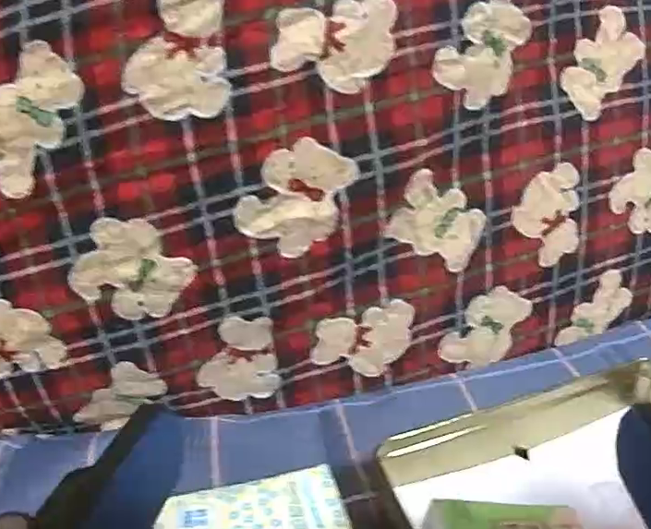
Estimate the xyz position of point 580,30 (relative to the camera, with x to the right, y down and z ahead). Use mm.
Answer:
(174, -164, 339)

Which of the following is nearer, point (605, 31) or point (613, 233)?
point (605, 31)

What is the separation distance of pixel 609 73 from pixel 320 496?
1.115ft

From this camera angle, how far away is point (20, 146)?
27.8cm

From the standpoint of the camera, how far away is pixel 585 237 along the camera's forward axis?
403 millimetres

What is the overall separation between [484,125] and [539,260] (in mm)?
118

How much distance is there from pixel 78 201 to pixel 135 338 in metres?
0.097

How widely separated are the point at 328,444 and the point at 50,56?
0.939 ft

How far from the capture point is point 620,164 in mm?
383

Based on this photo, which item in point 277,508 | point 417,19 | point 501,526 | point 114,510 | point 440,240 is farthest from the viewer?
point 440,240

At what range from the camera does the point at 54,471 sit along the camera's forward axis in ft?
1.105

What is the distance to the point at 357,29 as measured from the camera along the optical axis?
0.302 meters

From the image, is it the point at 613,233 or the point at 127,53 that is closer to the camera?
the point at 127,53

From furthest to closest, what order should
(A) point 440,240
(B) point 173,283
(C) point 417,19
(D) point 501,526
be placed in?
(A) point 440,240
(B) point 173,283
(C) point 417,19
(D) point 501,526

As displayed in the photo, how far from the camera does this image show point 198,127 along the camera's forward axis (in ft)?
0.989

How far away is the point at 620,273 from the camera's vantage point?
0.423 meters

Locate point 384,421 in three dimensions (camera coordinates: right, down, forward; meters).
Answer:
(0.038, 0.106, 0.370)

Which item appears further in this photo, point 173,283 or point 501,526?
point 173,283

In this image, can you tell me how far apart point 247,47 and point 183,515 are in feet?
0.788

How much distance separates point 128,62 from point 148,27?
21 mm

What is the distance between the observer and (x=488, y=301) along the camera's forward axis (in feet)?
1.342

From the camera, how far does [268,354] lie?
1.260ft

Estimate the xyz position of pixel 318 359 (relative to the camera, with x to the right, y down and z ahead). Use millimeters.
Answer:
(-6, 67, 397)
